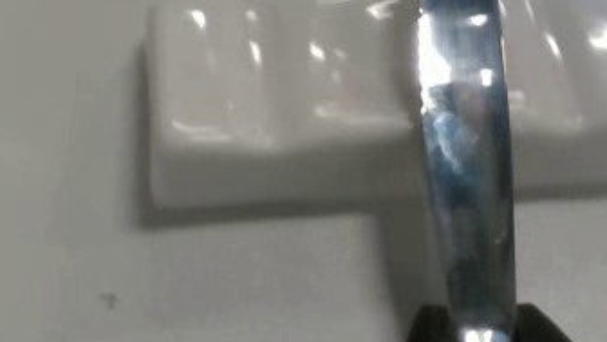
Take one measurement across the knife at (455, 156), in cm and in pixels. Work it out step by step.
Physical span ≈ 1.5 cm
Opposite edges: (425, 159), (510, 153)
Span in pixels = √((510 − 425)² + (159 − 153)²) = 85 px
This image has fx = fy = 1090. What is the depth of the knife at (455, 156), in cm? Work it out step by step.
Distance from the camera = focal length × physical span ÷ span in pixels = 1090 × 1.5 ÷ 85 = 19.2 cm
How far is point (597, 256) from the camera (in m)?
0.217
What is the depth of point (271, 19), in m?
0.218
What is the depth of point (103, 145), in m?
0.222
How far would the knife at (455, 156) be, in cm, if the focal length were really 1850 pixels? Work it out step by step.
Distance from the camera = focal length × physical span ÷ span in pixels = 1850 × 1.5 ÷ 85 = 32.6 cm
